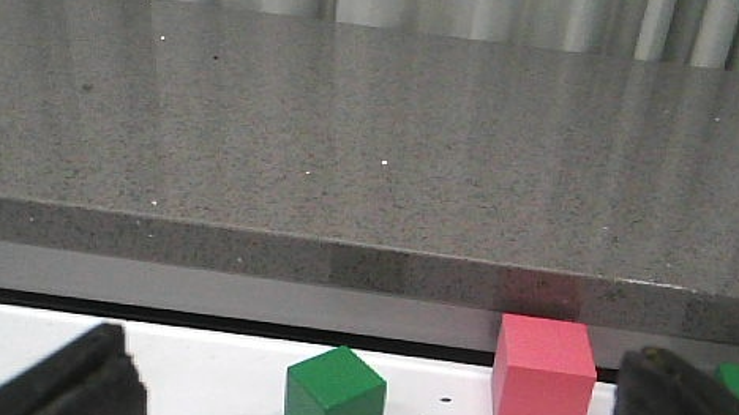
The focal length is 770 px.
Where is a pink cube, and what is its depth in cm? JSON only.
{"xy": [543, 362], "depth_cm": 52.1}
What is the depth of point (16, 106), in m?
0.73
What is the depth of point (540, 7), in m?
1.11
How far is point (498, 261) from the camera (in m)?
0.57
